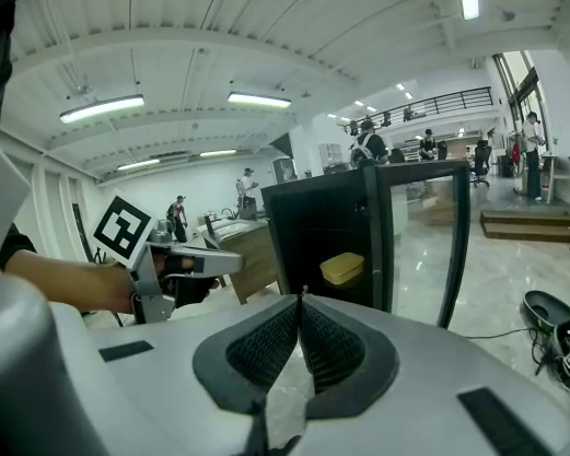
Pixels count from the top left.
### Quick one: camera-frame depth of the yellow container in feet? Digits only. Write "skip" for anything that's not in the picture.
1.9

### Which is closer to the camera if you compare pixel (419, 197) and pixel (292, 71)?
pixel (419, 197)

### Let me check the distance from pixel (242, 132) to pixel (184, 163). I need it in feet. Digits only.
7.0

